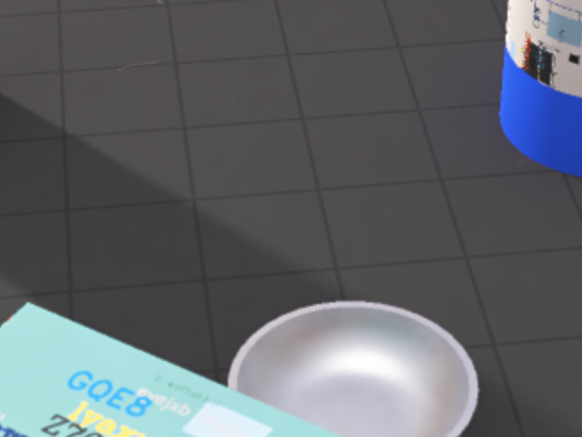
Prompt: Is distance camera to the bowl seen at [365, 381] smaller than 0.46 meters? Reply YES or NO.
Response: NO

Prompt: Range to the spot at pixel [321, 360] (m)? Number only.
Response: 0.640

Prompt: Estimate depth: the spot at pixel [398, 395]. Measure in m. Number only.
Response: 0.630

